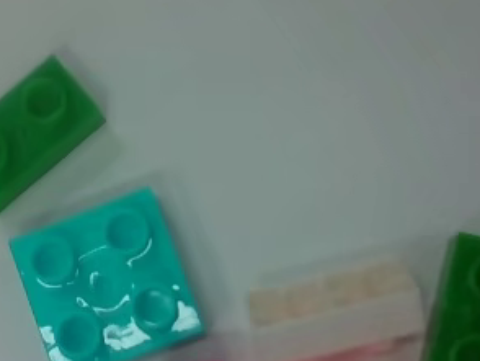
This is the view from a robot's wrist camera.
Swinging the camera right or left would put the green block at pixel x=44, y=115 farther from the centre of view. Which is it? right
To push the turquoise block at pixel x=103, y=276 off the nearer of the photo's left and right edges, which side of it do I poke, left or right? right
